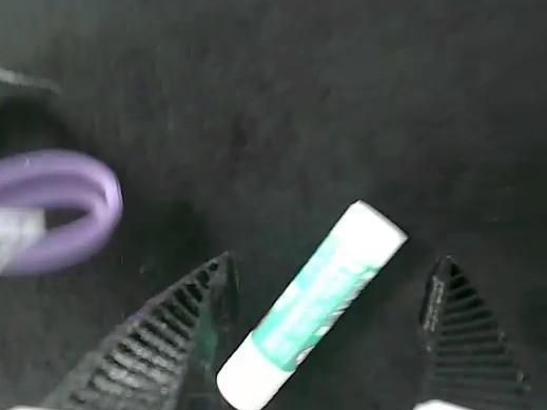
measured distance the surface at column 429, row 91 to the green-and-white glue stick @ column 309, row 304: 0.082 metres
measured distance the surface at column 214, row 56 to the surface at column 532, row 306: 0.147 metres
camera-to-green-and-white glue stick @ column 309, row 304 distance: 0.157 metres
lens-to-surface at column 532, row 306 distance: 0.147 metres
